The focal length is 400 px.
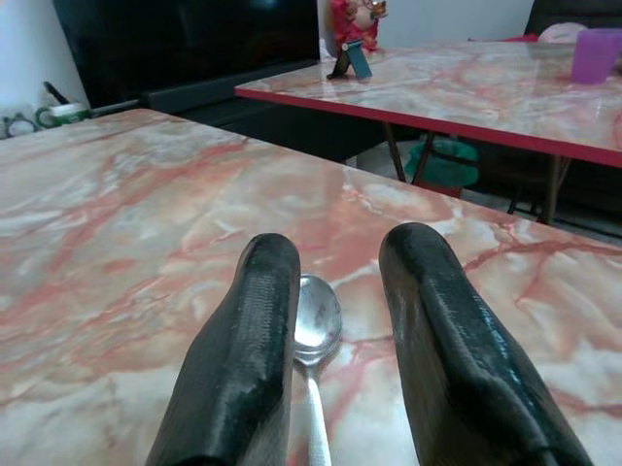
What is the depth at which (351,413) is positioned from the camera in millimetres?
195

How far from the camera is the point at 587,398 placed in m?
0.20

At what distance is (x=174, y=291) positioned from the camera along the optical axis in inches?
11.18

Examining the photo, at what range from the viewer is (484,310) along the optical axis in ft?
0.22

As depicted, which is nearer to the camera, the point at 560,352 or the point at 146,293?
the point at 560,352

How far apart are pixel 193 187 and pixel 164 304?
194 millimetres

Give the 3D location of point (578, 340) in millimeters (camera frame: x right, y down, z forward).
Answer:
(154, 66, 227)

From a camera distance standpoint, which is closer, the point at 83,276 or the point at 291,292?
the point at 291,292

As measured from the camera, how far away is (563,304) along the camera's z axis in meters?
0.25

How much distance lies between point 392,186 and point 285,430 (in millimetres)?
365

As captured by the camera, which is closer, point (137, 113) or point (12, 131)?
point (137, 113)

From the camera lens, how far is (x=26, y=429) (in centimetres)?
19.8

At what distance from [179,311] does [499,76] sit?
82.8cm

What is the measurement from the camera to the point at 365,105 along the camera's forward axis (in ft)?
2.27

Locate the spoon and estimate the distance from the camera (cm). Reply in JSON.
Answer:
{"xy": [317, 312], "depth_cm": 23.8}

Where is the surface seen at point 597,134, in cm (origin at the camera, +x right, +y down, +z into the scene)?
(37.0, -12.3, 50.9)

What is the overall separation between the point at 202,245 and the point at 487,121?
46.2cm

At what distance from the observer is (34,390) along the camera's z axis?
0.713ft
